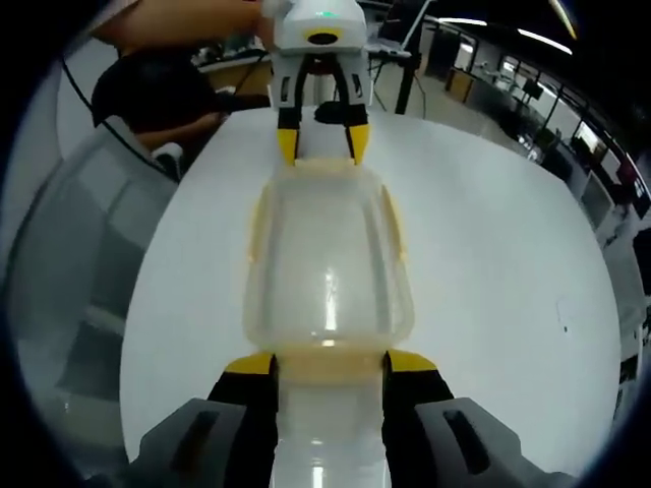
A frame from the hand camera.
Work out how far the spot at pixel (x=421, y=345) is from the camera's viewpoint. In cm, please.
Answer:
Approximately 16.3 centimeters
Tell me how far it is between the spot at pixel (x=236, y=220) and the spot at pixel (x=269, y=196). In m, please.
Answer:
Approximately 0.046 meters
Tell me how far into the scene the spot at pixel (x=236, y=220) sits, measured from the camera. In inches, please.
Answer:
Approximately 8.8 inches
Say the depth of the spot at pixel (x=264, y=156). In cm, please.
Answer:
Approximately 28.8 centimeters
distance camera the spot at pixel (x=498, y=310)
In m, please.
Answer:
Approximately 0.179 meters
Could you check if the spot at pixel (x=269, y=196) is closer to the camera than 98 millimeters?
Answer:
Nope
